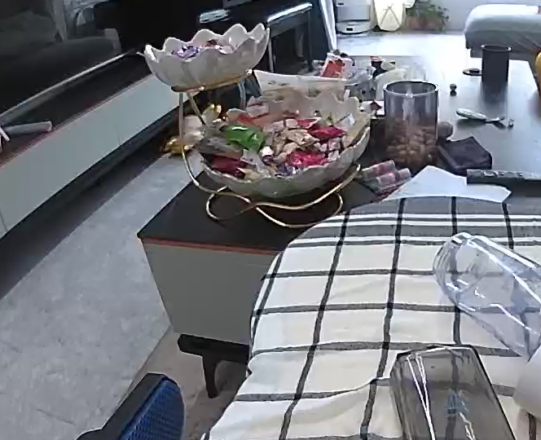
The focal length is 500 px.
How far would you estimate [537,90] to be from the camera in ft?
4.06

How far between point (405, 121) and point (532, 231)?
404 millimetres

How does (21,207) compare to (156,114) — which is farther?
(156,114)

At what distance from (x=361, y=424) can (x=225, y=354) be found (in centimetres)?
58.7

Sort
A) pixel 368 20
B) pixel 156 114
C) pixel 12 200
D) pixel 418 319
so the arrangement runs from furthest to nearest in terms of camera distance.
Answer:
1. pixel 368 20
2. pixel 156 114
3. pixel 12 200
4. pixel 418 319

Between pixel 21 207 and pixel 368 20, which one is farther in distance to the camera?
pixel 368 20

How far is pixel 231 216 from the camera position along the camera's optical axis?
32.14 inches

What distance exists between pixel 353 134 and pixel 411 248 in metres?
0.32

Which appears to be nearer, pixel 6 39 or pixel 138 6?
pixel 6 39

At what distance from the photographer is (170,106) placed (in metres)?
2.29

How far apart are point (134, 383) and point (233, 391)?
0.832 ft

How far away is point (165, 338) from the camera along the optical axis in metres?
1.20

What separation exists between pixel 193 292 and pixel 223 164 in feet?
0.73

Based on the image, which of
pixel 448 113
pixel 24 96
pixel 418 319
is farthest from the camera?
pixel 24 96

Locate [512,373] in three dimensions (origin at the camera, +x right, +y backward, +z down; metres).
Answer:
(0.185, -0.345, 0.122)

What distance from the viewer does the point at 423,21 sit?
4324 millimetres

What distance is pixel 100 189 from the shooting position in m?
2.01

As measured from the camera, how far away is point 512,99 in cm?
117.7

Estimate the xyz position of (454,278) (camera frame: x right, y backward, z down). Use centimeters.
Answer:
(15.1, -39.2, 4.8)

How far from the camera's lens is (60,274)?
1537mm

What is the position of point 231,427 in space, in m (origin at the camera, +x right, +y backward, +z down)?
(-0.034, -0.353, 0.153)

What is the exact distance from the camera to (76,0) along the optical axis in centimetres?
198.1

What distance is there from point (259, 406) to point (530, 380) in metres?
0.20
